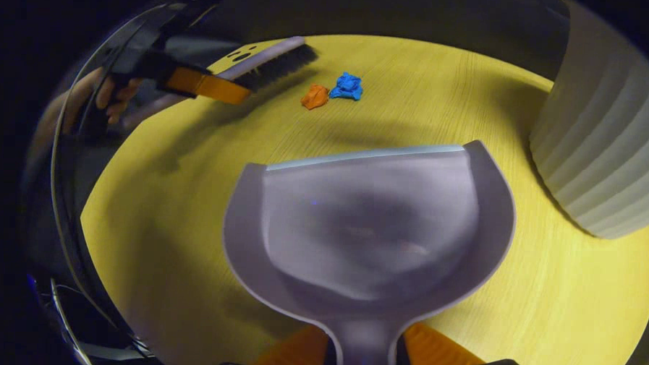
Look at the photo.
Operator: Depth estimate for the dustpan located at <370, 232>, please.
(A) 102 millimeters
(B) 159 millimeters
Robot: (B) 159 millimeters
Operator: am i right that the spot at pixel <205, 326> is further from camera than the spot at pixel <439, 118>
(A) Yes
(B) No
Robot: (B) No
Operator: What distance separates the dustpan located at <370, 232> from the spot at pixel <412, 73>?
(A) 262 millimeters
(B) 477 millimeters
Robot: (A) 262 millimeters
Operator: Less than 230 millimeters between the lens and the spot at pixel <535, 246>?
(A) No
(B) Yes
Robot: (B) Yes
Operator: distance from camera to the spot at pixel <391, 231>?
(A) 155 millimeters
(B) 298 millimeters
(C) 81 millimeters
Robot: (A) 155 millimeters
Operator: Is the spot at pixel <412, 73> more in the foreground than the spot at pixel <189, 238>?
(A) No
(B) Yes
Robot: (A) No
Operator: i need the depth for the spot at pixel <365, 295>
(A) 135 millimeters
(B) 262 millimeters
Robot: (A) 135 millimeters
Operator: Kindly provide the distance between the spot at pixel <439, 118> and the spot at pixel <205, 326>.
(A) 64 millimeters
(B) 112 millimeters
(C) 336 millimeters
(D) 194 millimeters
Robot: (C) 336 millimeters
